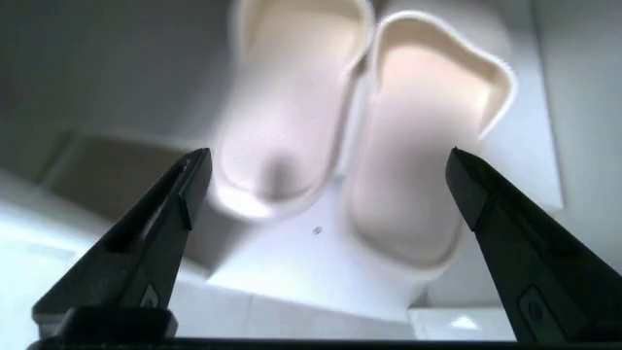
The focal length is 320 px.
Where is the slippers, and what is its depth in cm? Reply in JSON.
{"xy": [291, 107], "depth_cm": 19.1}
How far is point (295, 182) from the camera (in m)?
0.17
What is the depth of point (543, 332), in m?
0.07
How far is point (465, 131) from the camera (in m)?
0.19
